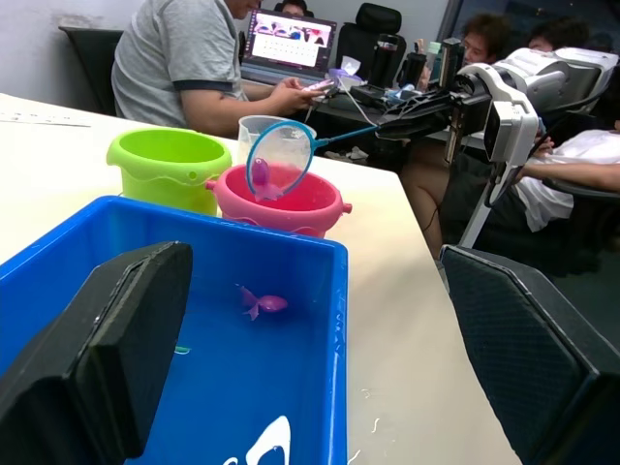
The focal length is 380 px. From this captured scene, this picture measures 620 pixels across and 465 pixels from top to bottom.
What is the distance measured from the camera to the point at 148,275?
0.070 meters

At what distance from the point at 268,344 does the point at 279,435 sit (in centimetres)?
7.3

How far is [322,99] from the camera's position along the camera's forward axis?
1.130 metres

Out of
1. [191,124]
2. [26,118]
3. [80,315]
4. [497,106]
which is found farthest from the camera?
[191,124]

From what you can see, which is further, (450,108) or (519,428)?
(450,108)

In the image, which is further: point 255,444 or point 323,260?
point 323,260

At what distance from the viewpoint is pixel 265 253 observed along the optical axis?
28.6 centimetres

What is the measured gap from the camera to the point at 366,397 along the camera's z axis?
26.2 centimetres

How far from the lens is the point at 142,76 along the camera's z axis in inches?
33.52

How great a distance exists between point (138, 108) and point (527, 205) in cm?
128.8

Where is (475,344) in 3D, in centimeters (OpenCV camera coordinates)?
(3.6, 2.4, 8.2)

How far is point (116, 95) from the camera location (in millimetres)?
889

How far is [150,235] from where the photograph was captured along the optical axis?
0.952ft

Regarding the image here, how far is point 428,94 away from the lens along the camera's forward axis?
33.2 centimetres

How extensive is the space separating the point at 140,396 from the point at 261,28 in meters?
1.481

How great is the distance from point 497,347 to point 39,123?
740mm

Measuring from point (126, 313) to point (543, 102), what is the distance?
38.5cm

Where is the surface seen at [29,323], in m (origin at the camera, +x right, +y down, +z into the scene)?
(-0.163, 0.053, 0.223)

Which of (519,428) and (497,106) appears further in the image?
(497,106)

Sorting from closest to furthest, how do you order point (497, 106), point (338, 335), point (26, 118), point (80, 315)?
point (80, 315) → point (338, 335) → point (497, 106) → point (26, 118)

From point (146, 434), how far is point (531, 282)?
75 mm

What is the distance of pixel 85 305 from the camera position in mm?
61

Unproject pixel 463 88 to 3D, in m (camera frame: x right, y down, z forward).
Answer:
(0.132, -0.123, 0.322)
